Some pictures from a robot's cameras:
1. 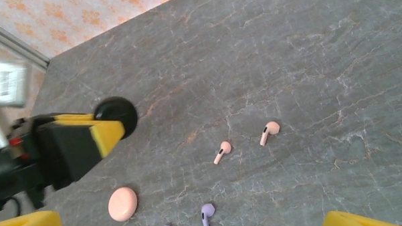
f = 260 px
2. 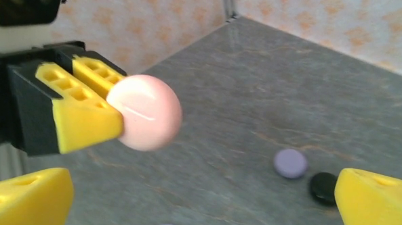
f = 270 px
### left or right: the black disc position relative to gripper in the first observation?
Left.

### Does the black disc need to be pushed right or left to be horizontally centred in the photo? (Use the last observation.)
Left.

